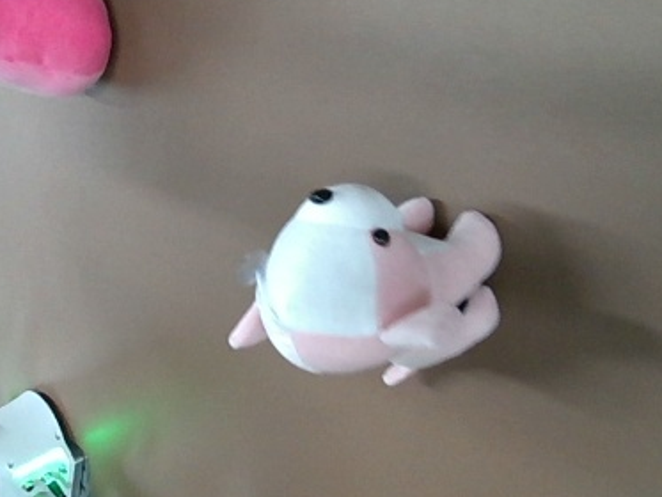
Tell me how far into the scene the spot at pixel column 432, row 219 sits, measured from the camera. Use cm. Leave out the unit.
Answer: 51.4
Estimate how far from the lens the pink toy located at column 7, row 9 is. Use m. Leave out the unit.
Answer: 0.614
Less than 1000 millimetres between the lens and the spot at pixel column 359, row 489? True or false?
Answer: true
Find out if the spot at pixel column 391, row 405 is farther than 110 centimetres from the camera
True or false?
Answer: false
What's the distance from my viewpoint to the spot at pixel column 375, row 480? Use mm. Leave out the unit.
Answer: 609
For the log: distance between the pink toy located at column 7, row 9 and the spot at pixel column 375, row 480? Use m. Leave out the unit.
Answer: 0.543
